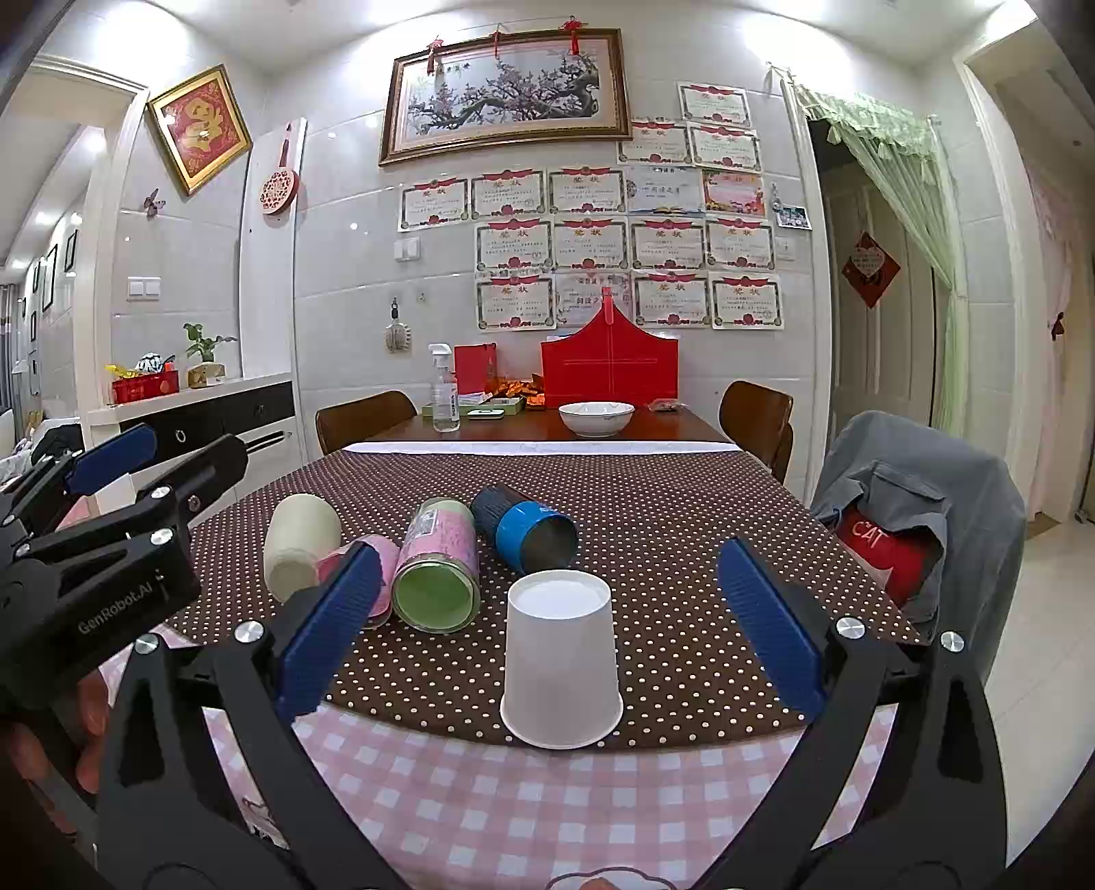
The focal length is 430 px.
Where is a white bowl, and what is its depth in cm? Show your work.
Position in the image: (587, 418)
Edges: (562, 419), (629, 419)
Apparent size = 629 - 562 = 67 px
Actual size ≈ 14.7 cm
Distance = focal length × actual size / apparent size = 430 × 14.7 / 67 = 94.3 cm
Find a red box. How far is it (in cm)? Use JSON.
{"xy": [477, 363], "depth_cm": 136.5}
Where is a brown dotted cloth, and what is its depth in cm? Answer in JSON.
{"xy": [655, 517], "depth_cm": 49.2}
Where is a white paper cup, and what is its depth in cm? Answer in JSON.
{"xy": [560, 693], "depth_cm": 18.3}
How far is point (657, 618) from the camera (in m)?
0.305
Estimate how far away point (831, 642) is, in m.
0.061
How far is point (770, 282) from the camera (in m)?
1.328
